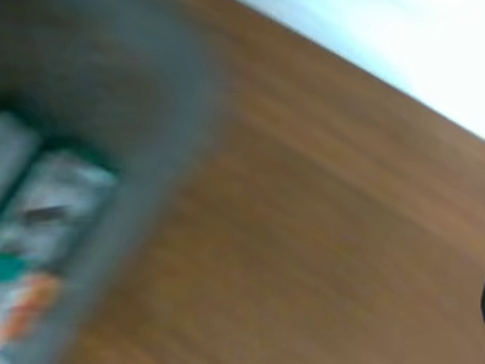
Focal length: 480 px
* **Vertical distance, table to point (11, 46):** 62 mm.
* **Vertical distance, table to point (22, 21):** 75 mm.
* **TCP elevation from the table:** 401 mm.
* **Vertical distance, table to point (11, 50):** 60 mm.
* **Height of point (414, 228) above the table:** 0 mm.
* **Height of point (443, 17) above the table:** 133 mm.
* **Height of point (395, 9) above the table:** 110 mm.
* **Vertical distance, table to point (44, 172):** 66 mm.
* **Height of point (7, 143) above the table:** 76 mm.
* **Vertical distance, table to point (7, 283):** 77 mm.
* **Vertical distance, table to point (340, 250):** 0 mm.
